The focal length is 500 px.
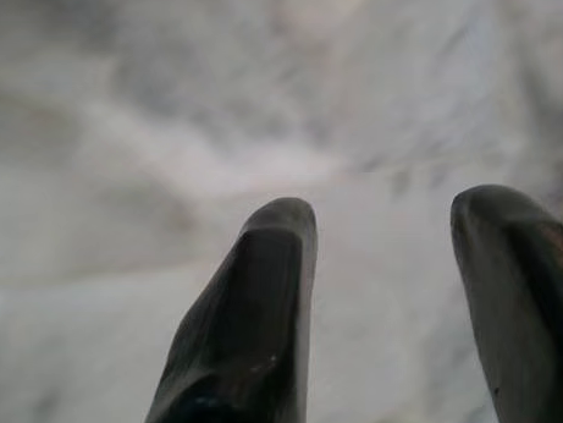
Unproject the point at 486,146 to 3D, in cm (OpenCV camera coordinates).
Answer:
(36.8, -11.8, 86.8)

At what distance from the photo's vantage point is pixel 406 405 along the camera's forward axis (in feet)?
2.621

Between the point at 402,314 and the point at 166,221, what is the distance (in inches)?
16.10

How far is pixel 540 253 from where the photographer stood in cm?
6.5

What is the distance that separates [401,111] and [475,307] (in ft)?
2.588

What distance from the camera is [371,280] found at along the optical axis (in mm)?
789

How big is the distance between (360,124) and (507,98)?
0.301 meters

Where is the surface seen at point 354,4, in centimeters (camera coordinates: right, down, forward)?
(12.4, -34.8, 83.0)

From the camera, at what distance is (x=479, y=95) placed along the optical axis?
87.3cm

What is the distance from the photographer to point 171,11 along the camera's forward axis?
754mm

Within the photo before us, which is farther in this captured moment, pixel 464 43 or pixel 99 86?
pixel 464 43

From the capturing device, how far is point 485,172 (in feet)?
2.830

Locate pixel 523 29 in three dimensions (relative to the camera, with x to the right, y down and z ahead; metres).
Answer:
(0.455, -0.342, 0.910)

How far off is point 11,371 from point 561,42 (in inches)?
41.95

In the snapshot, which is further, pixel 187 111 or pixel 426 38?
pixel 426 38

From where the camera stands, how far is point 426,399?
0.810 metres

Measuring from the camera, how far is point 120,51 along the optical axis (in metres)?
0.722

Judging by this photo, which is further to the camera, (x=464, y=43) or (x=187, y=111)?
(x=464, y=43)

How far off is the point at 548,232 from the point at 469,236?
19mm

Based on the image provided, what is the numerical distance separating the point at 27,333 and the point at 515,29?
3.088 feet

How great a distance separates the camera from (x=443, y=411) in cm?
81.7
